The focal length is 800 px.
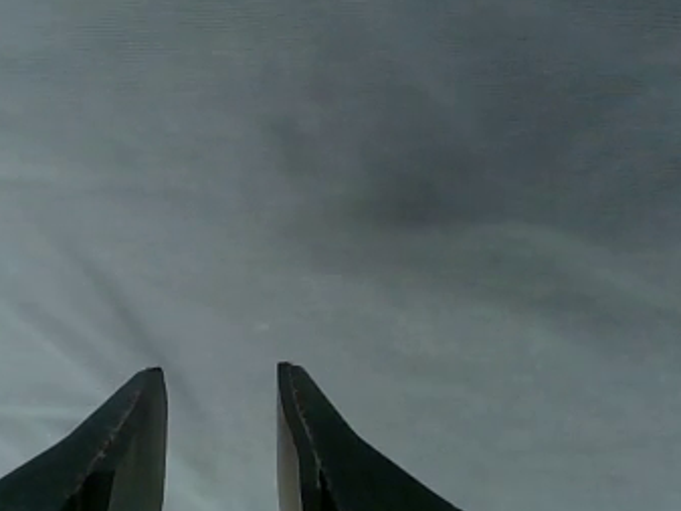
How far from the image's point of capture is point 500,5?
0.124 metres

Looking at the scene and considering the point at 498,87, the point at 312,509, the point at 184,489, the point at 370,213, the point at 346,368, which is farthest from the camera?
the point at 184,489

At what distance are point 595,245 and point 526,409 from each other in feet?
0.182

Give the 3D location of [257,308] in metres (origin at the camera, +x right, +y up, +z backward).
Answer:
(-0.021, -0.013, -0.195)

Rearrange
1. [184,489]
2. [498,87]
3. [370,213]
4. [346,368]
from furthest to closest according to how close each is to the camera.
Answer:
1. [184,489]
2. [346,368]
3. [370,213]
4. [498,87]

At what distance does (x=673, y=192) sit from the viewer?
139mm

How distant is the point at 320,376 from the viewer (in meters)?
0.206

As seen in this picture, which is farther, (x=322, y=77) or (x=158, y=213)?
(x=158, y=213)

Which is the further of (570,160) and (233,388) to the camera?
(233,388)

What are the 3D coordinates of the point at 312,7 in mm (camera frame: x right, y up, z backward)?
(-5, 41, -134)

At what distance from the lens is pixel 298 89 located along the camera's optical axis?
14.6 centimetres

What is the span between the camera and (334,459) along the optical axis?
0.098m

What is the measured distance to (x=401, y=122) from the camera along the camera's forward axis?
14.5cm

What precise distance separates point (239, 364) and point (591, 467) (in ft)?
0.300

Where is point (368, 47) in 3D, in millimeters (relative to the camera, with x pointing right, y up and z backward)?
(4, 35, -136)

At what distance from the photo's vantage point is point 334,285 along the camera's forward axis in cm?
18.1

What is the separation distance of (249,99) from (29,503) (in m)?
0.091

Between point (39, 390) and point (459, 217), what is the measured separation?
0.169 meters

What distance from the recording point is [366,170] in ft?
0.510

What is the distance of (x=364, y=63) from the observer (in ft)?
0.456

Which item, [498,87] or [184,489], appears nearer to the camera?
[498,87]
